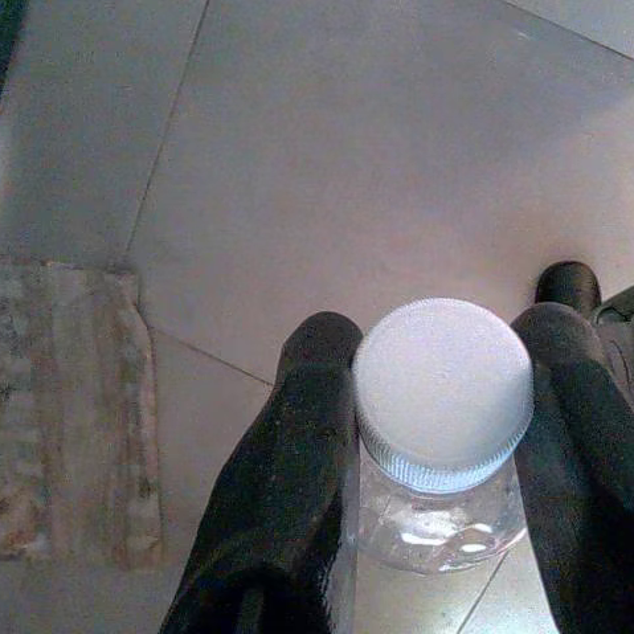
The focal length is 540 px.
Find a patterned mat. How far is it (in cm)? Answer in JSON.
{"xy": [60, 410], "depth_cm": 66.3}
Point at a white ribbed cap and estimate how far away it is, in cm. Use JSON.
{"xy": [444, 397], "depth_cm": 8.0}
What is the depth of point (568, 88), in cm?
55.3
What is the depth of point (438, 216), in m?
0.594
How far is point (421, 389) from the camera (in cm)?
8.1
